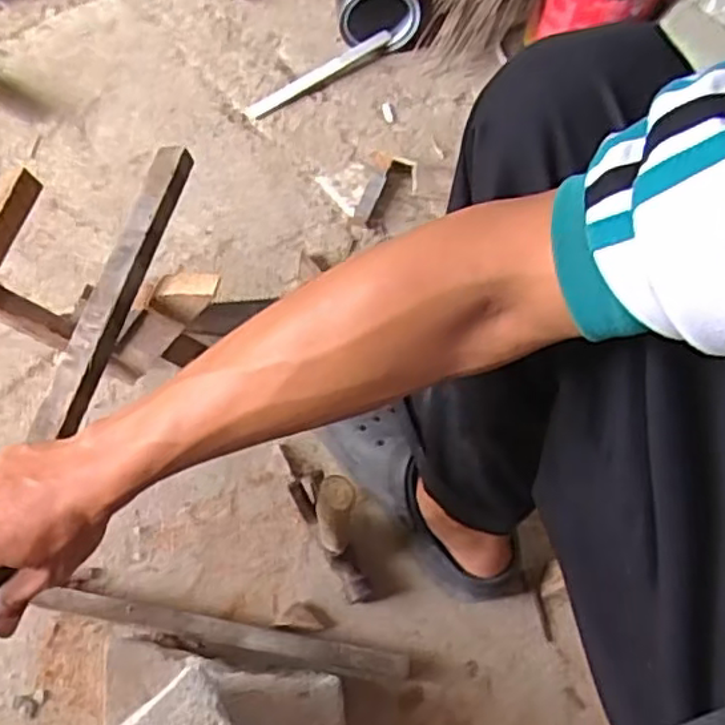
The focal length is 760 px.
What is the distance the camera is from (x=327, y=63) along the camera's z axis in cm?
104.3

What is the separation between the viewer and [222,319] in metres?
0.842

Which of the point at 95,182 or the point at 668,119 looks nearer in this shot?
the point at 668,119

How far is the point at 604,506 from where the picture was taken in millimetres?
438

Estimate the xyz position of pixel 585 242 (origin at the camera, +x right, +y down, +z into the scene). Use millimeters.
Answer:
(86, -46, 308)

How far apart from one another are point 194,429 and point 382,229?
1.938 feet

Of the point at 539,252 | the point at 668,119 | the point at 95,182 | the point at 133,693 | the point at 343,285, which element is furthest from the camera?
the point at 95,182

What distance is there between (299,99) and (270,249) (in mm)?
251

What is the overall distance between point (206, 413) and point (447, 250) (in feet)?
0.487

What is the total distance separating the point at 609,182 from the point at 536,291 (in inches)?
2.08

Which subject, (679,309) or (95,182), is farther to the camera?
(95,182)

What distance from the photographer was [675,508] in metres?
0.411

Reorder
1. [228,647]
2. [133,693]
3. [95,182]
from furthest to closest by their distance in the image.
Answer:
1. [95,182]
2. [228,647]
3. [133,693]

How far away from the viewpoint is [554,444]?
46.7cm

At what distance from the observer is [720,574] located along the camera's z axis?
409mm

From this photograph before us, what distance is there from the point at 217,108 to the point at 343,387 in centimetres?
74.6

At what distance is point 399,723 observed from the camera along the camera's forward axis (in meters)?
0.693

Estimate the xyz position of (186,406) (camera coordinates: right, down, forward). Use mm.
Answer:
(-94, 23, 396)

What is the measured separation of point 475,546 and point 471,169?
0.382 metres

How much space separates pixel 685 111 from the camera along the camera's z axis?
0.284 metres

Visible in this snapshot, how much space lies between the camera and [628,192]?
0.979 feet

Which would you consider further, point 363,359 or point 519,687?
point 519,687

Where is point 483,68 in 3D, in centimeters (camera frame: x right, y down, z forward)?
(16.5, -41.0, 109.7)
